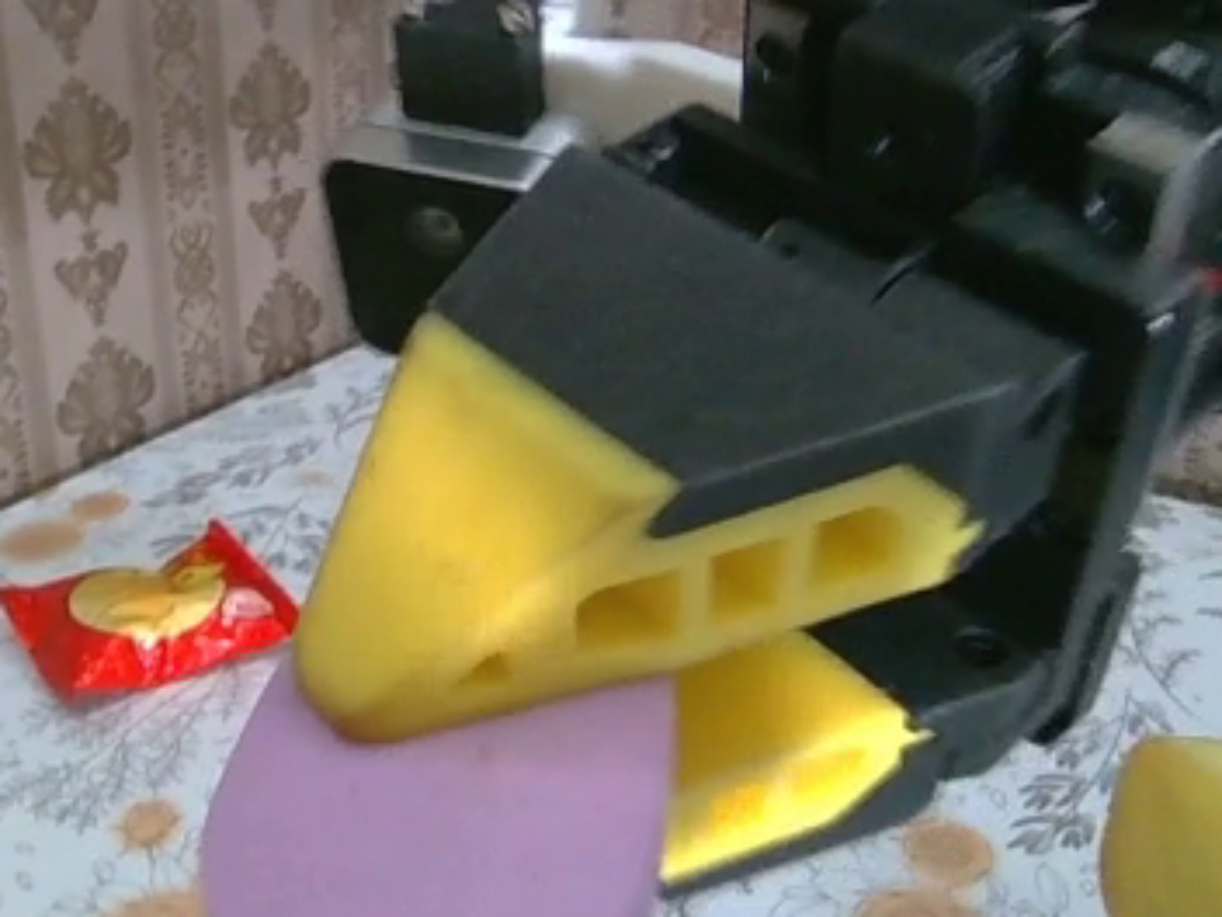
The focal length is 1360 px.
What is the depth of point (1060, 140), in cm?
14.2
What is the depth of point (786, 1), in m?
0.160
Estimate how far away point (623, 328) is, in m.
0.130
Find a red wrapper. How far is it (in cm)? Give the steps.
Pixel: (105, 630)
Opposite edges: (30, 652), (272, 578)
Size in the image = √((272 - 30)² + (652 - 578)²) = 253 px
Real size ≈ 9.8 cm
Distance = focal length × real size / size in the image = 1360 × 9.8 / 253 = 52.7 cm
